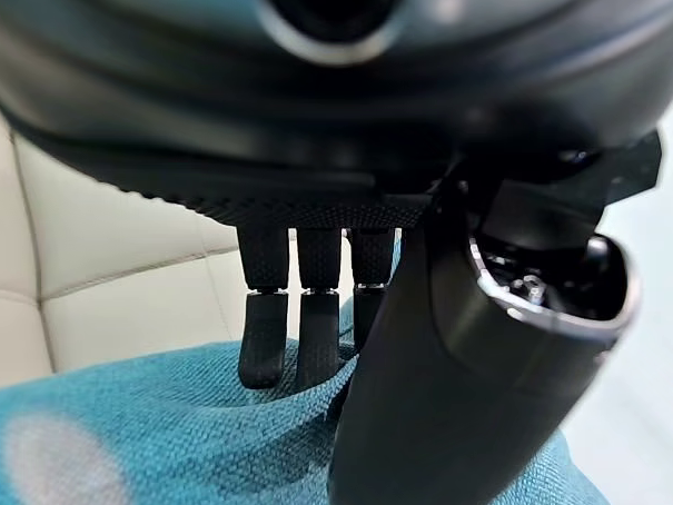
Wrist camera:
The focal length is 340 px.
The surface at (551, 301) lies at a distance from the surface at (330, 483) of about 8 cm.
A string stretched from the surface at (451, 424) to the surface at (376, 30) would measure 8 cm.
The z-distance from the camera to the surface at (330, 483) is 10 cm.
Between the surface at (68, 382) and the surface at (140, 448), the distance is 4 cm.
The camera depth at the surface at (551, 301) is 6 cm.
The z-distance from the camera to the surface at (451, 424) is 7 cm.
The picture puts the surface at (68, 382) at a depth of 12 cm.
